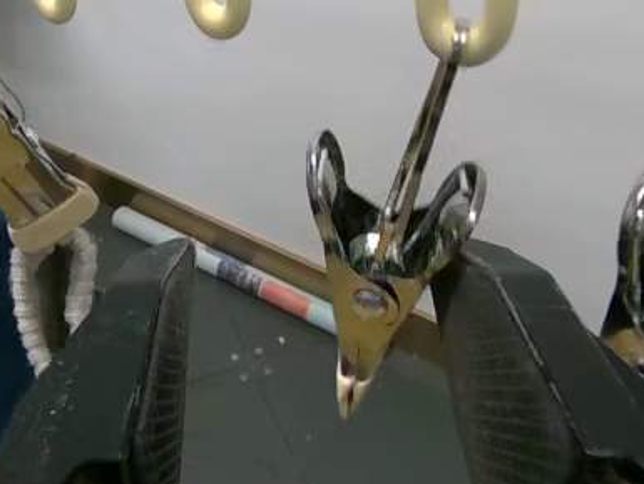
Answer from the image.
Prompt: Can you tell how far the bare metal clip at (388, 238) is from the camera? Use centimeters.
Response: 9.7 cm

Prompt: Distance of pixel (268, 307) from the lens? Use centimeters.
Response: 118.5 cm

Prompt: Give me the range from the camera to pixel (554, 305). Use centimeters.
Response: 7.9 cm

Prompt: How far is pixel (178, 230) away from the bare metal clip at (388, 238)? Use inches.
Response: 45.3 in

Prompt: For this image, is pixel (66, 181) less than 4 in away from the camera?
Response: No

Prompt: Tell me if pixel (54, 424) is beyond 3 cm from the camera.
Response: Yes

